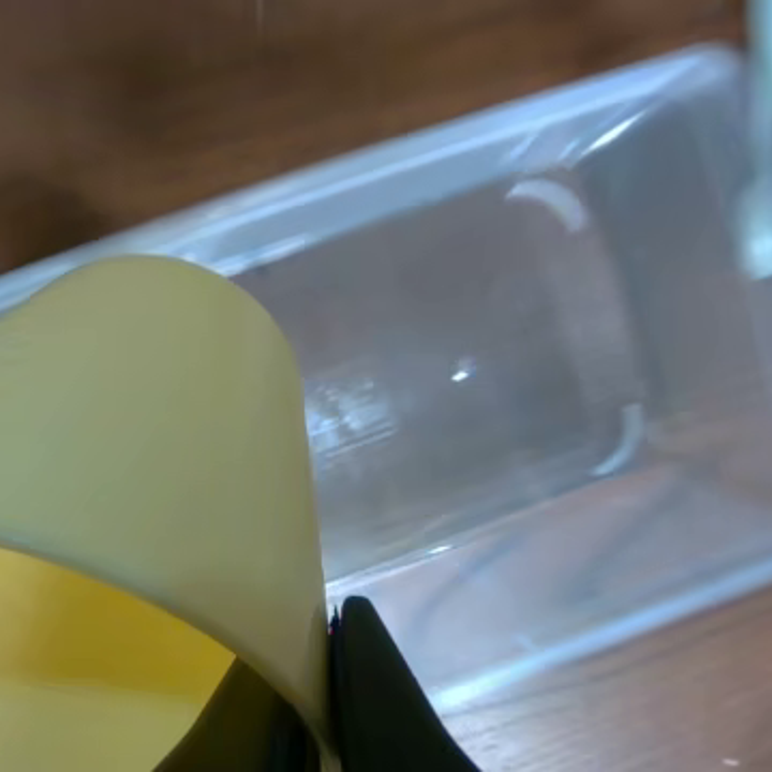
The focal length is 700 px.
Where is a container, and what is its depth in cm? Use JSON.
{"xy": [577, 421], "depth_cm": 32.9}
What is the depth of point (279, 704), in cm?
7.0
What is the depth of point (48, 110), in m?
0.290
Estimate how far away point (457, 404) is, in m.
0.323
